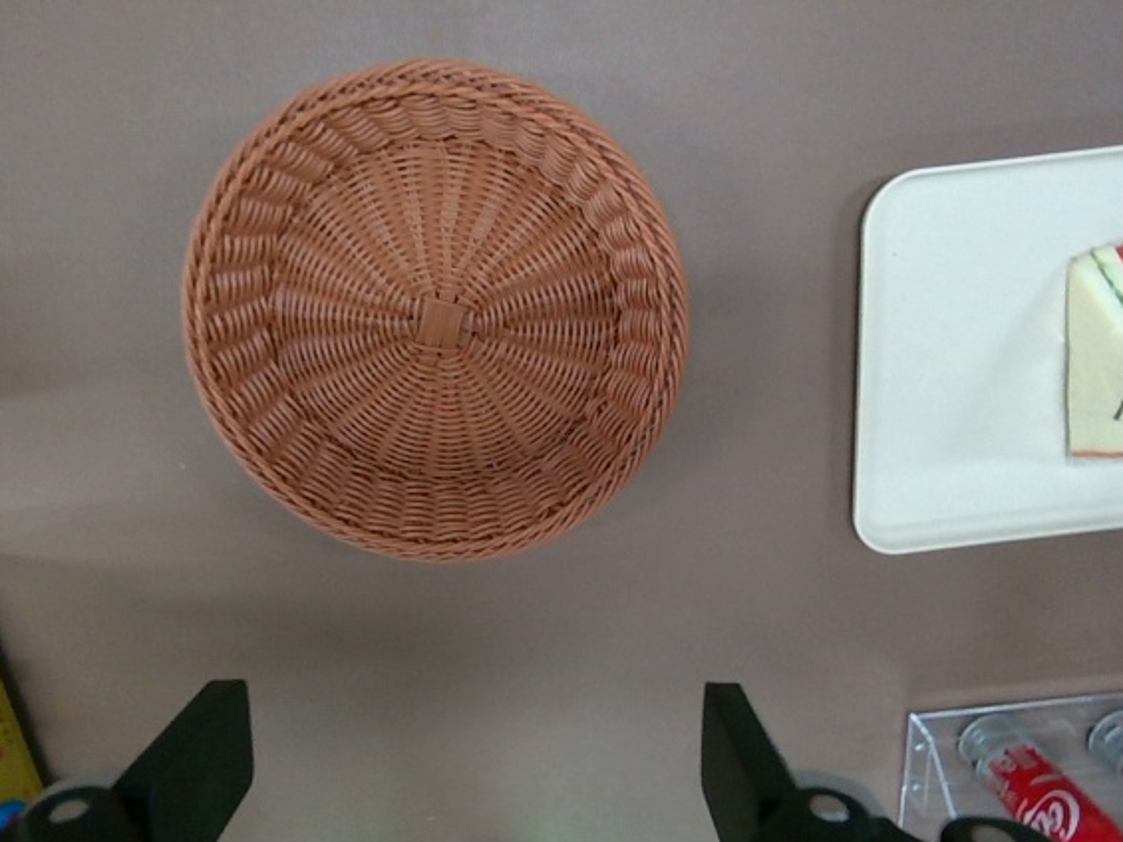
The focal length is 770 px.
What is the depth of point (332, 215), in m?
0.464
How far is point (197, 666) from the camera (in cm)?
58.7
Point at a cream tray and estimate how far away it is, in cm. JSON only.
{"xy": [953, 356], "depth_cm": 51.8}
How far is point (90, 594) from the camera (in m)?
0.563
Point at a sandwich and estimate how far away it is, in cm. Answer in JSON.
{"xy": [1116, 356], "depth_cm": 47.7}
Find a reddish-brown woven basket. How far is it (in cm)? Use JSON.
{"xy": [438, 306], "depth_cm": 48.4}
